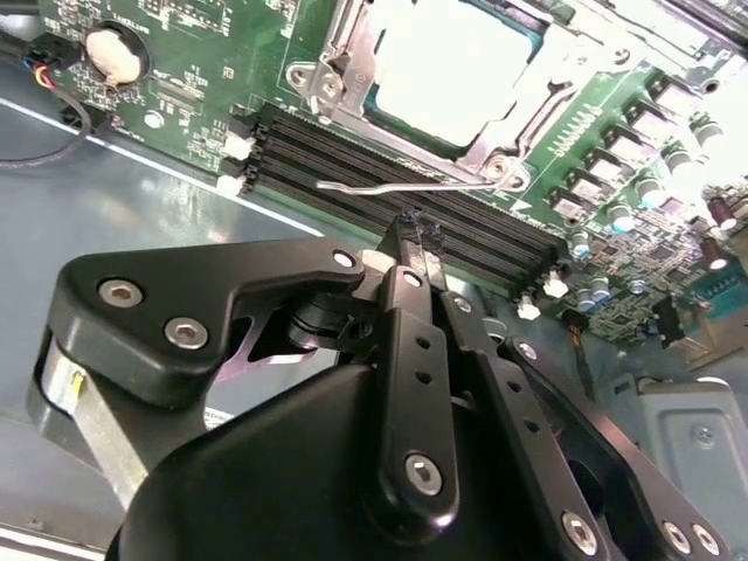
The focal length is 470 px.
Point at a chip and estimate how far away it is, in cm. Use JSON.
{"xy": [450, 60], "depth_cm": 14.9}
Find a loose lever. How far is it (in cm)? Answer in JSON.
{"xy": [397, 186], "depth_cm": 19.6}
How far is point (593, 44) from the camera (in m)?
0.142
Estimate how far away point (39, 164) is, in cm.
18.2
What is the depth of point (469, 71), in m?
0.151
